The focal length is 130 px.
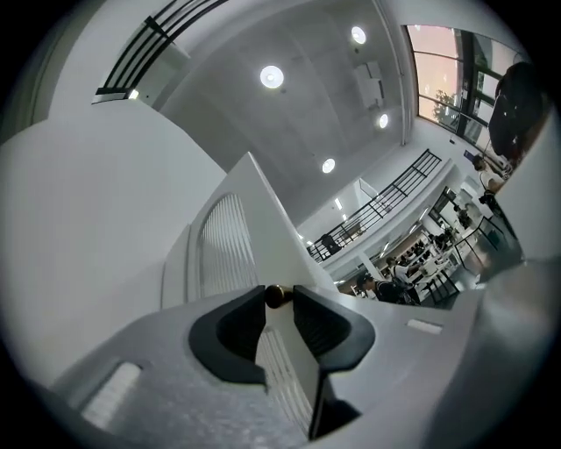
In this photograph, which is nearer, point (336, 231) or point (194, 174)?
point (194, 174)

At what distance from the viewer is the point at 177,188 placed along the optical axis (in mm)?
787

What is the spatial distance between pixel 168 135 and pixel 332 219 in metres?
6.697

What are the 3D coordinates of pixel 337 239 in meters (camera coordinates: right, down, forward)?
(2.185, 0.639, 4.664)

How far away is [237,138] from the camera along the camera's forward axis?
378.5 centimetres

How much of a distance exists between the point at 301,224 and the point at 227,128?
15.705 ft

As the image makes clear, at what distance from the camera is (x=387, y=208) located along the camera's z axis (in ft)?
13.214

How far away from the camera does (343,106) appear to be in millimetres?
3569

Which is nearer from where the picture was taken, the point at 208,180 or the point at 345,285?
the point at 208,180

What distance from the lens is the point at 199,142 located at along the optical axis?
345.1cm

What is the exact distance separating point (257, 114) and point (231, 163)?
183.2cm

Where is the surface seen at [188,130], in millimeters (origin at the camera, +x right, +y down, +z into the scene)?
(-2733, -2809, 3072)

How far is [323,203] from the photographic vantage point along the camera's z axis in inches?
225.12

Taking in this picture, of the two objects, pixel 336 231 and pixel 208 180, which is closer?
pixel 208 180

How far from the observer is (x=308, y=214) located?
597.9cm

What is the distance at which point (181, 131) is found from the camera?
1367 mm

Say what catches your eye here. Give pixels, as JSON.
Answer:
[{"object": "small dark round knob", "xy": [273, 296]}, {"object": "ribbed glass panel", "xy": [230, 249]}]

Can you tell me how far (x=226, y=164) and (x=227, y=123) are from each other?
1.374m
